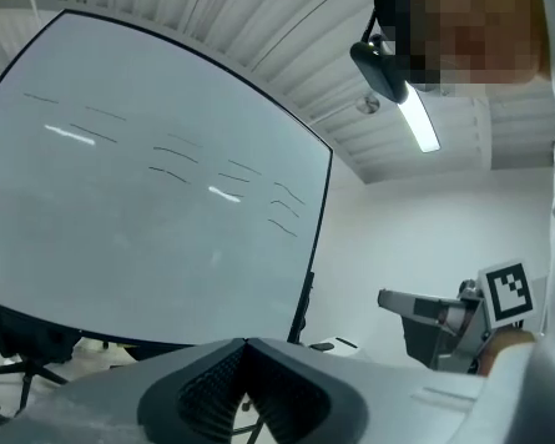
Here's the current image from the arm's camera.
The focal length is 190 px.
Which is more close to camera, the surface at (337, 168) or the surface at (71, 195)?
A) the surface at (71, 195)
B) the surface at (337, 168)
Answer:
A)
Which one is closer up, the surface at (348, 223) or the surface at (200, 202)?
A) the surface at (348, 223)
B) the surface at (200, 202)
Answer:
B)
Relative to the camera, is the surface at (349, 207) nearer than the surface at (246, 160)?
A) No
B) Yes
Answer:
A)
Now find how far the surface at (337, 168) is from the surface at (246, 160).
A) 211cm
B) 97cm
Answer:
A)
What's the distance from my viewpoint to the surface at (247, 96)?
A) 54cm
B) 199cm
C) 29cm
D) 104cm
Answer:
A)
